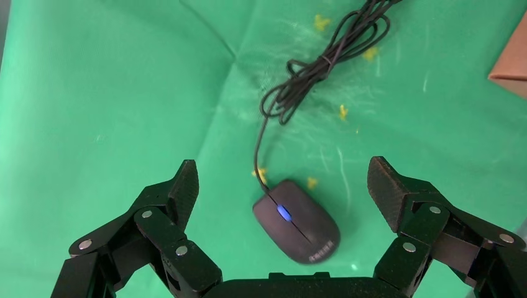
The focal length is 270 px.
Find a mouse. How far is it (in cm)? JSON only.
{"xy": [297, 222], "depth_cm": 28.1}
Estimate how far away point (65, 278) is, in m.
0.073
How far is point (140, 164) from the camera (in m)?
0.245
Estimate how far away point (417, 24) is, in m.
0.248
